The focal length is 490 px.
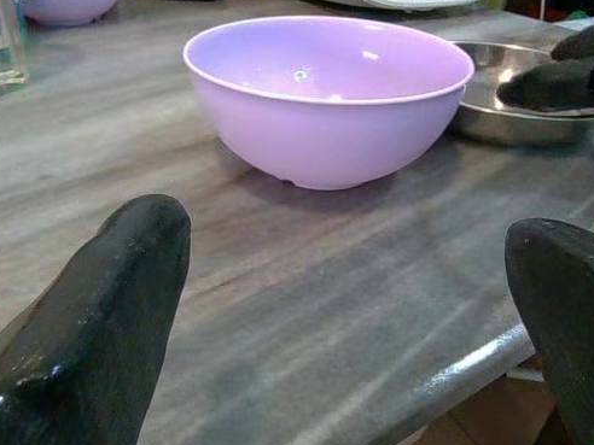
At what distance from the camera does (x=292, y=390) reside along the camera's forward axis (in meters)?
0.158

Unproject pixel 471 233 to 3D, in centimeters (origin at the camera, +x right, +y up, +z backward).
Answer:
(8.3, -0.5, -22.8)

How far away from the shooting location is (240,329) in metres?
0.177

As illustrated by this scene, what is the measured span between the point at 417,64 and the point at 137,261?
0.243 meters

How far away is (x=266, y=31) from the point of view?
281mm

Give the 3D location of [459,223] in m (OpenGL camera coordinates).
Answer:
(0.079, -0.001, -0.234)

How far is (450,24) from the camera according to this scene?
572mm

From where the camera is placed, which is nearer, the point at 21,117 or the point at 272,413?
the point at 272,413

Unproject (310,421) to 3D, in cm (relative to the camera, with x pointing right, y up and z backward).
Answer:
(0.4, -6.0, -14.9)

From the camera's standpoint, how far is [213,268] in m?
0.202

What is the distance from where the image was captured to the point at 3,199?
239 millimetres

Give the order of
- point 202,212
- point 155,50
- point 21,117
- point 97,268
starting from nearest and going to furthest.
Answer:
point 97,268 → point 202,212 → point 21,117 → point 155,50

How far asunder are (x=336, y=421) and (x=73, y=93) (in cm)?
31.0

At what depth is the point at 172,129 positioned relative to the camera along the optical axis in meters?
0.308

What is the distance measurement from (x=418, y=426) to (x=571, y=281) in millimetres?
97

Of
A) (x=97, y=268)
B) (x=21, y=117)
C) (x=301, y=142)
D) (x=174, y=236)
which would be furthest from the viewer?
(x=21, y=117)

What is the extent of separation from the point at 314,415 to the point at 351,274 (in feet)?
0.216

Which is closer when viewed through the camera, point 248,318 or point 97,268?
point 97,268

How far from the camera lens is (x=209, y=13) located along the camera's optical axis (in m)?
0.569

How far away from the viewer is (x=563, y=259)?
80 millimetres

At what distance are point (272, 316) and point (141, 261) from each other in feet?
0.366

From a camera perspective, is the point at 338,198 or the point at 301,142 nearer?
the point at 301,142

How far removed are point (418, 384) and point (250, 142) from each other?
0.122m
